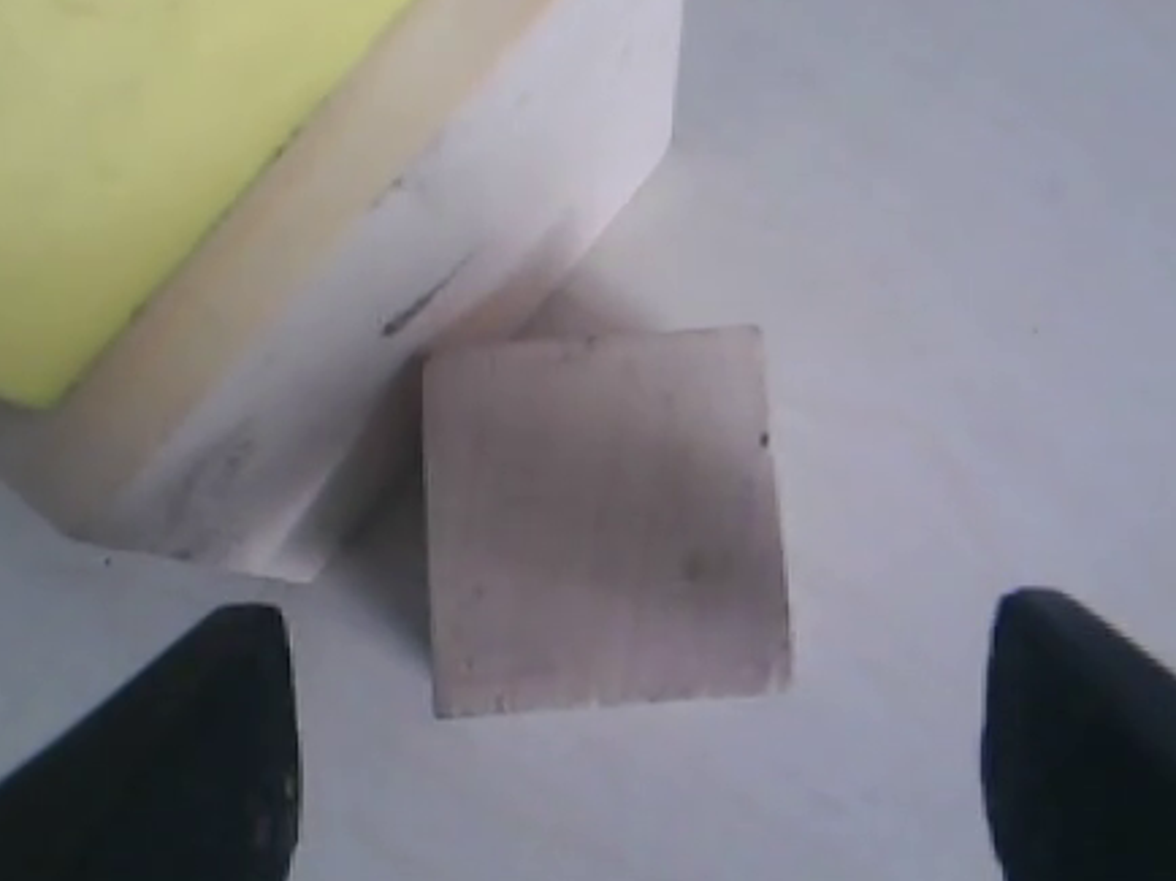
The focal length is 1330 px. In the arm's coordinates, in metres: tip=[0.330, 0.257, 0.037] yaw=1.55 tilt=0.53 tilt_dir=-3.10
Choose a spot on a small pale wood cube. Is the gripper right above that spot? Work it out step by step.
Small pale wood cube: pixel (608, 554)
Where the gripper would land: (641, 680)
Offset right in the image: about -0.003 m
Offset up in the image: about 0.013 m
Image right, in the arm's axes = (cos(yaw), sin(yaw)) = (cos(1.55), sin(1.55)) = (0.021, 1.000)
Image up, in the arm's axes = (-sin(yaw), cos(yaw)) = (-1.000, 0.021)
Move = offset right * image right + offset up * image up = -0.003 * (0.021, 1.000) + 0.013 * (-1.000, 0.021) = (-0.013, -0.003) m
Target = tip + move = (0.330, 0.257) + (-0.013, -0.003) = (0.317, 0.254) m
Distance to move = sqrt((-0.013)^2 + (-0.003)^2) = 0.013 m
Lined up (within 0.02 m)? 0.013 < 0.02, so yes
